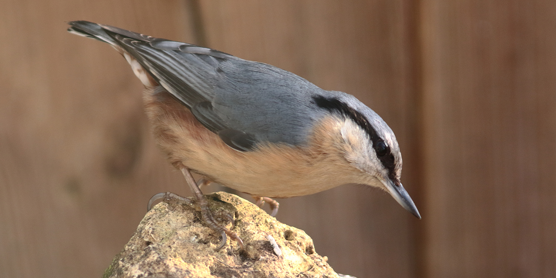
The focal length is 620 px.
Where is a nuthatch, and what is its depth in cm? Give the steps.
Location: (254, 124)
Opposite edges: (68, 29), (418, 213)
Size in the image = sqrt((418 - 68)^2 + (213 - 29)^2) = 395 px
Real size: about 13.5 cm
Distance from the camera = focal length * real size / size in the image = 620 * 13.5 / 395 = 21.2 cm
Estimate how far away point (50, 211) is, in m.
0.257
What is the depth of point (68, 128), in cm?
25.5
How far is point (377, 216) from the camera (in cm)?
28.1
